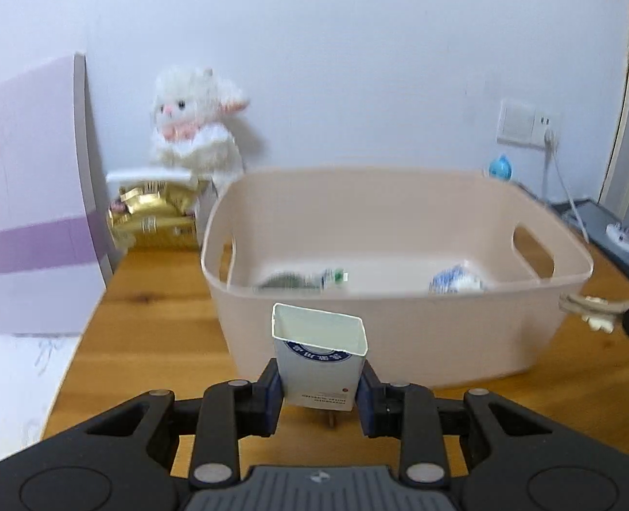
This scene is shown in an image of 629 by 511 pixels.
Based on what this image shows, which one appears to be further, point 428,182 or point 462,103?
point 462,103

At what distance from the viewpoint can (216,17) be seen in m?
0.497

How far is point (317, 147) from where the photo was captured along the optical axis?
0.649 metres

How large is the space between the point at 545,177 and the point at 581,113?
192 mm

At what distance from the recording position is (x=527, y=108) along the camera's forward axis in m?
0.626

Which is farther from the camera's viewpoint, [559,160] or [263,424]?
[559,160]

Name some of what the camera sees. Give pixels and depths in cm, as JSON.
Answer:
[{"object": "wooden counter", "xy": [149, 304], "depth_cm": 37.1}, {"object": "small white box", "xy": [319, 352], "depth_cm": 11.6}]

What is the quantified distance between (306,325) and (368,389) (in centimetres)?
3.1

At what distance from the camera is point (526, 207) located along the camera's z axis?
32.6 centimetres

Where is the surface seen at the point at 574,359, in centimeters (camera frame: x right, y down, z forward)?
(27.0, 10.3, 29.3)

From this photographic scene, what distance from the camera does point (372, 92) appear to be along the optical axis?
1.975 feet

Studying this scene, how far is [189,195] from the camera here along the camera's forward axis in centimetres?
45.3

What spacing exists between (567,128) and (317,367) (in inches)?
33.88

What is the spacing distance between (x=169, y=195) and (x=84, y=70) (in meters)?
0.349

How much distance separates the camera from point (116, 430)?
76 millimetres

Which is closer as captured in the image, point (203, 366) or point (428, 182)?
point (203, 366)

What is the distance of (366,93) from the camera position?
23.71 inches

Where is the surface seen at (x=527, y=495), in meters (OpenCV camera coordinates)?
(0.037, 0.041, 0.044)
